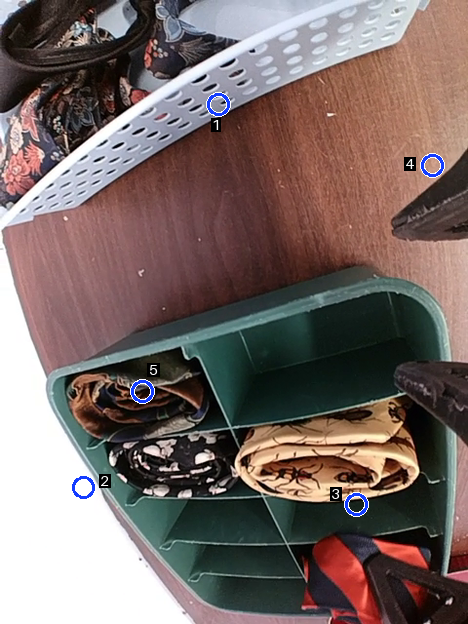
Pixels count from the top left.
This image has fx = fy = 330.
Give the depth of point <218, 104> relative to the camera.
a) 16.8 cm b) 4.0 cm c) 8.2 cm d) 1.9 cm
a

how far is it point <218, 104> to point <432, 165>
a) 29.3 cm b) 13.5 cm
b

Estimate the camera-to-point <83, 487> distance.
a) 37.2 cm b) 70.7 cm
a

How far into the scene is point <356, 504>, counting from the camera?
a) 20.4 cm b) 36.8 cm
a

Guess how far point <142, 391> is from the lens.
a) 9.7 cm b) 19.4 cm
b

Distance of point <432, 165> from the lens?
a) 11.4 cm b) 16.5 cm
b

